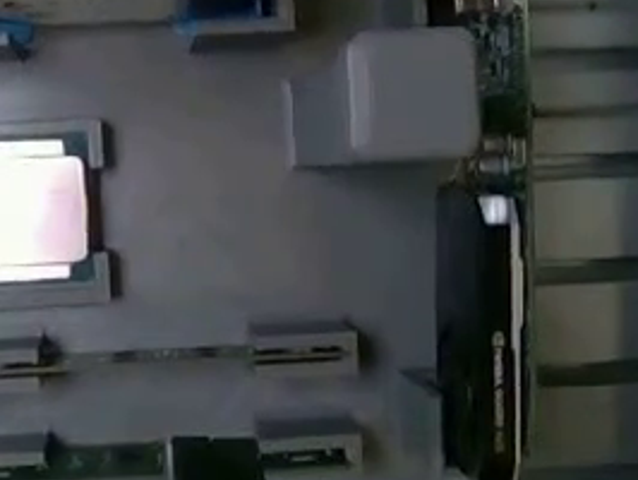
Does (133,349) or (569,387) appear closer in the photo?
(133,349)

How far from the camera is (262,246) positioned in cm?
35.0

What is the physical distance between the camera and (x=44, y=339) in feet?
1.098

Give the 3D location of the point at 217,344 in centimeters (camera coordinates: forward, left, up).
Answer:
(34.9, 3.8, -3.8)

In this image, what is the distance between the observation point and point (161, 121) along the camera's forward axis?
0.340 m

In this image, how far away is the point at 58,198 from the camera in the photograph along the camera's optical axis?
32.1 centimetres

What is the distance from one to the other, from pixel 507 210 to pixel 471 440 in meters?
0.073

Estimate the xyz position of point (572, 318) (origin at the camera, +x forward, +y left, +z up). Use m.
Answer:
(0.384, -0.094, -0.029)

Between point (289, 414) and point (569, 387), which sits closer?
point (289, 414)

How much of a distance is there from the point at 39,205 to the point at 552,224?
7.63 inches

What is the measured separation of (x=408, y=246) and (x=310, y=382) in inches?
2.44

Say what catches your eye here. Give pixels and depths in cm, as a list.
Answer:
- grey holder tray [188, 231]: 34.4 cm
- ram [99, 459]: 33.1 cm
- square silver processor [29, 212]: 31.9 cm

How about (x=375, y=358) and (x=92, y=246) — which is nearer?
(x=92, y=246)

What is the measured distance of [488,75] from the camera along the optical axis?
297mm

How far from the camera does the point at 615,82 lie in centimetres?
38.1

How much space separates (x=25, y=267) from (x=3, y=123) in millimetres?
52

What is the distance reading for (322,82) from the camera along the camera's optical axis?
0.915 feet

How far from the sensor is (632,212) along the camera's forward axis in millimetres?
385
